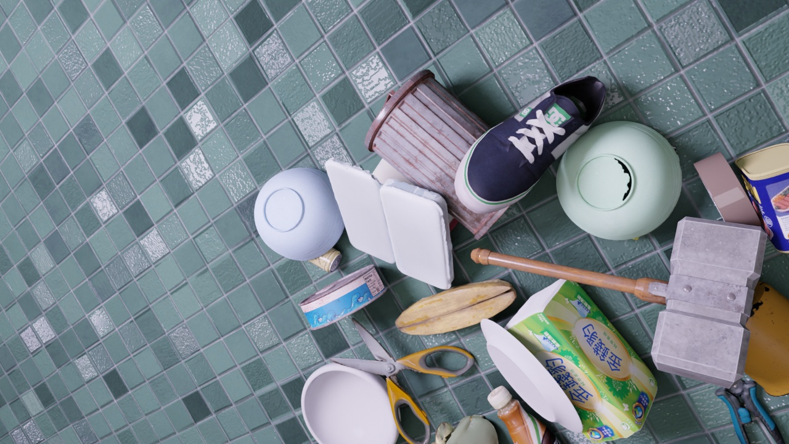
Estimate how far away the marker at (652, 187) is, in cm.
71.2
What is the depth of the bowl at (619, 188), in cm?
69.0
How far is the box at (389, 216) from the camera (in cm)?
79.2
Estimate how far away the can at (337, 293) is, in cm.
86.5
